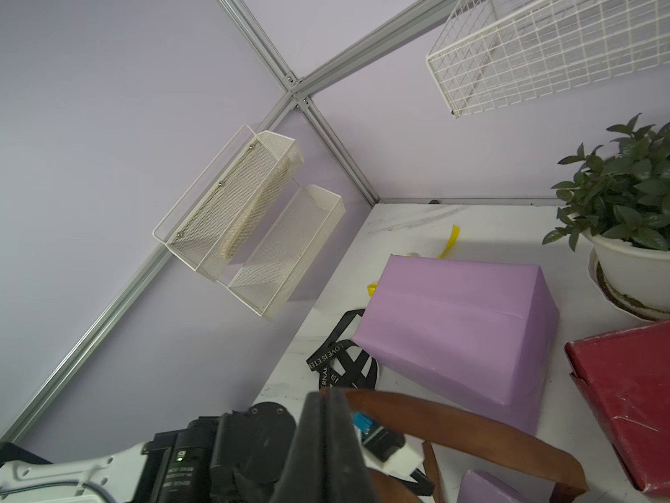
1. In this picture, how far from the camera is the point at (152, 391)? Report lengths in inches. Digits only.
24.5
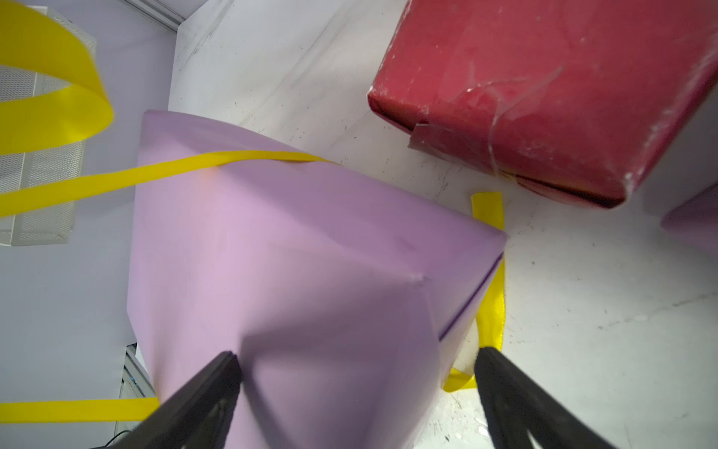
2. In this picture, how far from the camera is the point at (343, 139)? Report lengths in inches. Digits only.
10.4
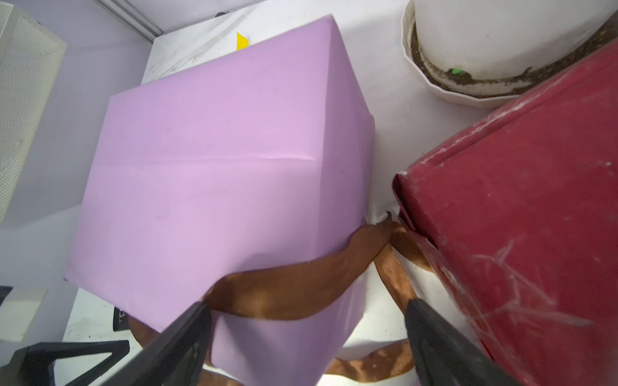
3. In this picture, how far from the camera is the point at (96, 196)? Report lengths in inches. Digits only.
7.2
